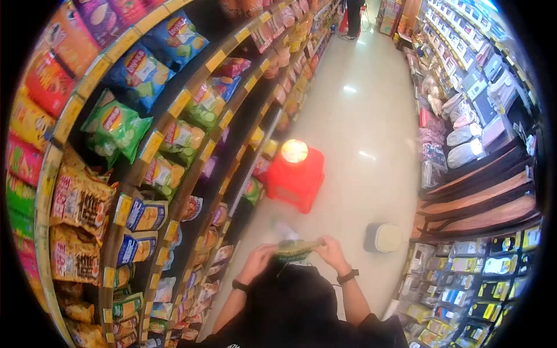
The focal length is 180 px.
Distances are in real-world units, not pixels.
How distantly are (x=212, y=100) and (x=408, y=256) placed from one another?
1875 mm

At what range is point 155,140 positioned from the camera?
390 millimetres

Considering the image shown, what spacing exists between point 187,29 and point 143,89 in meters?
0.244

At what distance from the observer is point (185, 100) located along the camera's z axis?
0.442m

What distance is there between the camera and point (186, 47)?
40.5 cm

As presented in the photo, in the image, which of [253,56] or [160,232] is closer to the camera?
[160,232]

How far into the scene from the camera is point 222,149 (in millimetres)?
911

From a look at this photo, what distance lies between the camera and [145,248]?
43.4 centimetres

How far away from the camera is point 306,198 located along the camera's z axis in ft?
3.871

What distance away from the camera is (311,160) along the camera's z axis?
1.033 metres

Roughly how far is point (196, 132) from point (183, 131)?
5.1cm

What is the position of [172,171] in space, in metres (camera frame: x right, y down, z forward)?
(-0.355, 0.003, 0.535)

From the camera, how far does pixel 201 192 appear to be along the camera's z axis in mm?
843

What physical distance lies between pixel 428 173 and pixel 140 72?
2099mm

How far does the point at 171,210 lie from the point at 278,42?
3.397 feet

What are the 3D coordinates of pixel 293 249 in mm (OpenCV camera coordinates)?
(53, 258, 535)

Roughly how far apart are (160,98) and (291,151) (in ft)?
2.443

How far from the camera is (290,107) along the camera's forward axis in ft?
5.044

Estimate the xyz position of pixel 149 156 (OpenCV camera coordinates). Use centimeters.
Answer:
(-33.5, -3.5, 37.9)
